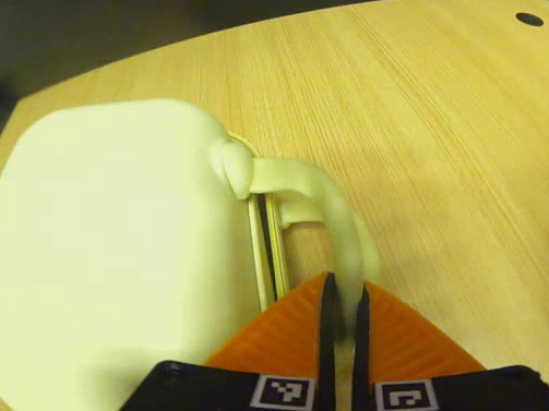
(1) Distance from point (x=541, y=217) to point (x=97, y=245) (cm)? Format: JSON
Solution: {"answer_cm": 33.8}
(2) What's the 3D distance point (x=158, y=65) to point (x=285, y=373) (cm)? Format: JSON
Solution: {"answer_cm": 51.7}
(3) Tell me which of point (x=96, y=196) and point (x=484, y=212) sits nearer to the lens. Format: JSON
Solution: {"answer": "point (x=96, y=196)"}
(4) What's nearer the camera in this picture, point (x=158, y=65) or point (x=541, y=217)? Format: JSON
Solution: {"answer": "point (x=541, y=217)"}
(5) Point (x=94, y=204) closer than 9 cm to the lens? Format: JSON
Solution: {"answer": false}
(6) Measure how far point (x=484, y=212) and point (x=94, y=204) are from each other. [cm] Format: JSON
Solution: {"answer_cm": 29.3}
